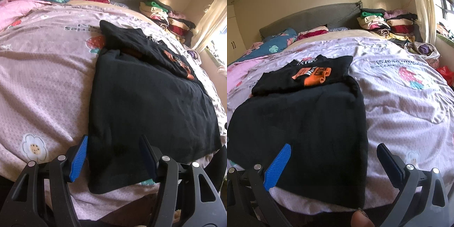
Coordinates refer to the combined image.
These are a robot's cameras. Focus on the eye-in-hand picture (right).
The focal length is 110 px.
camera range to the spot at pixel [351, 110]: 18.4 cm
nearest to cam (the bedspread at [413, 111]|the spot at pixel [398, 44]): the bedspread at [413, 111]
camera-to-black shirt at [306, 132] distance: 17.2 cm
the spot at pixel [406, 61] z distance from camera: 33.3 cm
